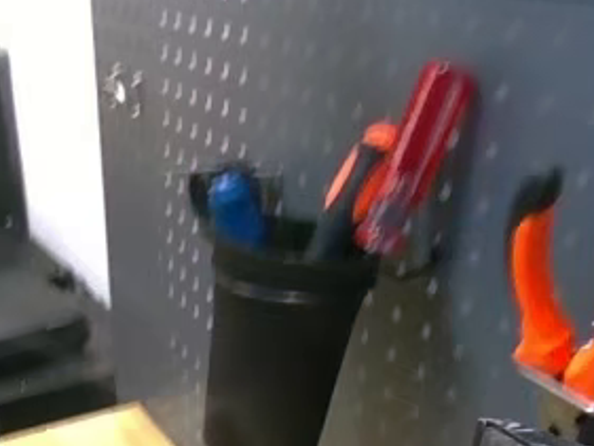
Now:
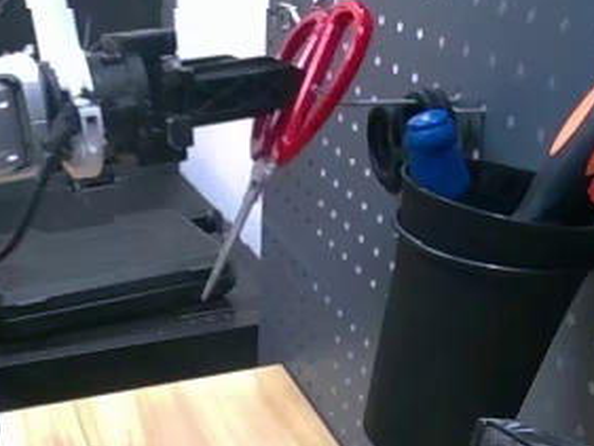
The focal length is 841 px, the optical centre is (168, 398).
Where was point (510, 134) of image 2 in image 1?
[301, 191]
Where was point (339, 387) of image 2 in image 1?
[191, 419]
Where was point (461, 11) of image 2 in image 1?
[253, 93]
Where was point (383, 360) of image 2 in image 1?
[214, 383]
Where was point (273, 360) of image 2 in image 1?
[131, 401]
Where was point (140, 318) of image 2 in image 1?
[2, 376]
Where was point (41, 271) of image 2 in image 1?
out of view
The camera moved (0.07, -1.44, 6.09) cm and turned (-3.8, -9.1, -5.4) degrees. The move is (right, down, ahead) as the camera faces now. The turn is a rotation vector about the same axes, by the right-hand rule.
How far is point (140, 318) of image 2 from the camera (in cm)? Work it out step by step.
In image 1: (2, 376)
Lens distortion: small
Without the rotation = (2, 376) rotated by (3.8, 9.1, 5.4) degrees = (142, 312)
Parallax in y = 312 − 318 = -6 px, too small to triangulate
Depth by eye ≈ 109.2 cm
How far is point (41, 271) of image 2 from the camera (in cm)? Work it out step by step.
In image 1: out of view, so can't triangulate
Depth by eye ≈ 110.1 cm
